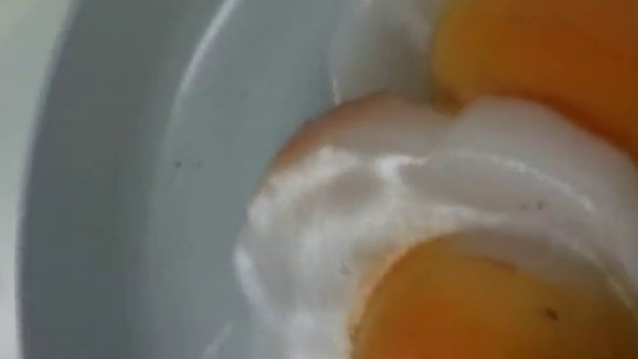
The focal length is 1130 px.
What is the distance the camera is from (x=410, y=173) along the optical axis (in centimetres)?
12.2

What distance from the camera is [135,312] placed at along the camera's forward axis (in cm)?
17.6

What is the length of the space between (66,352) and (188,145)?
0.129 ft

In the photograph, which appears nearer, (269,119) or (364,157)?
(364,157)

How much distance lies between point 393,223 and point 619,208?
0.025m

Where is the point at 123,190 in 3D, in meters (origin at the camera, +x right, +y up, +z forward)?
(-0.029, -0.002, 0.168)

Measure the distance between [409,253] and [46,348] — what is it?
7.3 cm

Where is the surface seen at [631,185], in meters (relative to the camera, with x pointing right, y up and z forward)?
(0.030, -0.001, 0.112)

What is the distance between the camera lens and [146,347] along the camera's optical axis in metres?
0.177

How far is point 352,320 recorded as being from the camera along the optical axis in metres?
0.128

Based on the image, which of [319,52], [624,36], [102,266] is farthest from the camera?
[102,266]

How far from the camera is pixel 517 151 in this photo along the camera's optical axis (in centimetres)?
11.5

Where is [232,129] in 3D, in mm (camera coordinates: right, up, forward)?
(-12, 7, 161)

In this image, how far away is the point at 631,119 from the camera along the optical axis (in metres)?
0.114

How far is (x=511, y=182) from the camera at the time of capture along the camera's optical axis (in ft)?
0.382

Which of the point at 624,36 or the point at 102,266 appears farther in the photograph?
the point at 102,266

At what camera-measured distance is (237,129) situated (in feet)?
0.527

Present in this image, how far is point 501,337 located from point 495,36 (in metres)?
0.031

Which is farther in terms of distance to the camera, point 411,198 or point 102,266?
point 102,266

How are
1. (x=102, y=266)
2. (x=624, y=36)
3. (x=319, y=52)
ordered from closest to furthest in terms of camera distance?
(x=624, y=36)
(x=319, y=52)
(x=102, y=266)

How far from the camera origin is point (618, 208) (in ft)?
0.365

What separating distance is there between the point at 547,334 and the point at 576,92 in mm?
24
